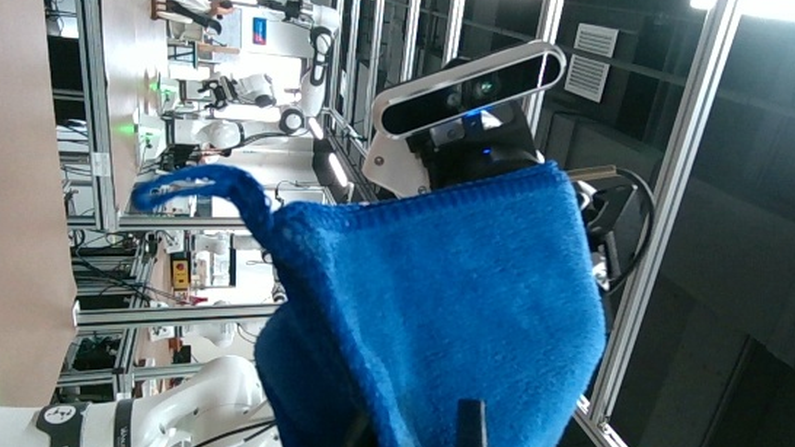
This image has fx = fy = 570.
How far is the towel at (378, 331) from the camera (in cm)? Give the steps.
True span ≈ 10.4 cm
Opposite edges: (269, 396), (578, 215)
Apparent span = sqrt((578 - 269)^2 + (396 - 215)^2) = 358 px
Depth = focal length * true span / apparent span = 570 * 10.4 / 358 = 16.6 cm
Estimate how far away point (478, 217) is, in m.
0.166
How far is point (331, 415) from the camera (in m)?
0.146
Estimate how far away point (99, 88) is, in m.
1.768
